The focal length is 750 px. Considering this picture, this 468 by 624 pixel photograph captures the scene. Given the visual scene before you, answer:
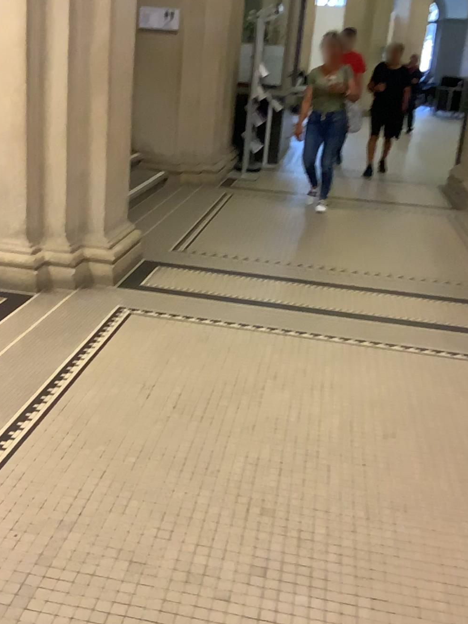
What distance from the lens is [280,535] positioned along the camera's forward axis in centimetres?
242

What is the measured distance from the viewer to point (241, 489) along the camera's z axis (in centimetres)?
265

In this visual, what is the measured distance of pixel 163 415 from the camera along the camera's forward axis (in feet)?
10.2

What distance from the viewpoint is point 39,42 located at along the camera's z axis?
4.15 m

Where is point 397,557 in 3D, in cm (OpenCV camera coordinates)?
(50, 75, 237)

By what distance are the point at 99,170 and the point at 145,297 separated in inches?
32.9

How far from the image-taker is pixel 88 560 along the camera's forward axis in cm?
221

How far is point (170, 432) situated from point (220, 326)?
4.20 ft

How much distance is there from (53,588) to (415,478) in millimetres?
1388

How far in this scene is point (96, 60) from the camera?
4376 mm

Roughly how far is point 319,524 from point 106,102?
298 cm

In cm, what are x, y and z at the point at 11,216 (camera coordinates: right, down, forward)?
(-133, -57, 441)

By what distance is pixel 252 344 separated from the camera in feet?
13.0

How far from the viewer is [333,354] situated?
394 cm

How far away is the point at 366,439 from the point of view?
309 cm

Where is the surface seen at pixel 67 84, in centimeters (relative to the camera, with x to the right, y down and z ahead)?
(-96, -131, 427)
